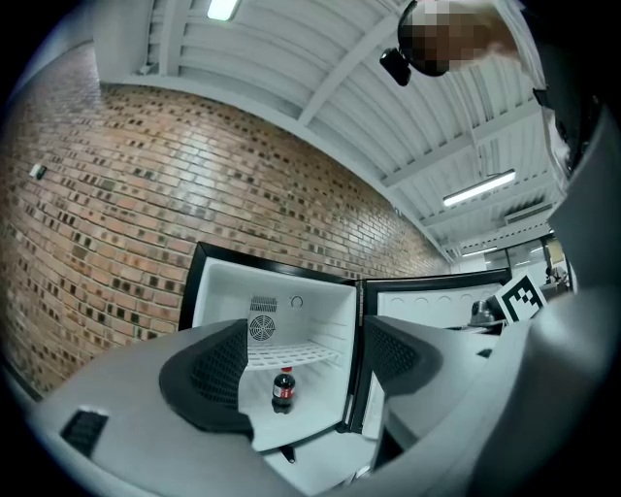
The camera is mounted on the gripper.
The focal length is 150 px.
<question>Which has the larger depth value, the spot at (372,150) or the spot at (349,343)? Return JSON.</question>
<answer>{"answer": "spot at (372,150)"}</answer>
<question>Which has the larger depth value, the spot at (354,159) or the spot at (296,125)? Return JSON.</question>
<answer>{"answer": "spot at (354,159)"}</answer>
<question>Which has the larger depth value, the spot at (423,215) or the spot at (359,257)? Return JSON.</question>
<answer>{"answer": "spot at (423,215)"}</answer>
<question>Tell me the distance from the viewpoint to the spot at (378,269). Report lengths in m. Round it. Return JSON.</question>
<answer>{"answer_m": 1.3}</answer>
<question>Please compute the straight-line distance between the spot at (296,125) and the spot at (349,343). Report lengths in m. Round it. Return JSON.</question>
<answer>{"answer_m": 1.7}</answer>
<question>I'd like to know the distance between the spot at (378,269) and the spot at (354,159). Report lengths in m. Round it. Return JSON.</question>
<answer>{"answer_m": 1.5}</answer>
